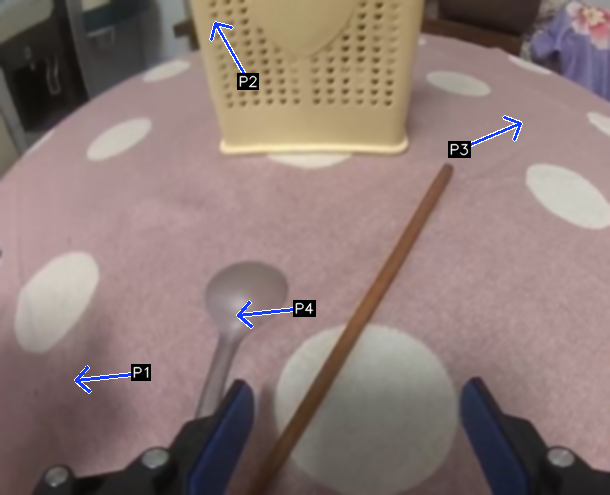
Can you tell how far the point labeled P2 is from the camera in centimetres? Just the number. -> 18.6
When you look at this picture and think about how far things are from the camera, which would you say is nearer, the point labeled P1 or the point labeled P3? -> point labeled P1
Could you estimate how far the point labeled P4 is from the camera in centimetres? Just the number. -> 16.0
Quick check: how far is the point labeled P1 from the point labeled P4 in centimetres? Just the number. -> 8.8
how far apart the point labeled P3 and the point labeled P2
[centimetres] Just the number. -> 26.2
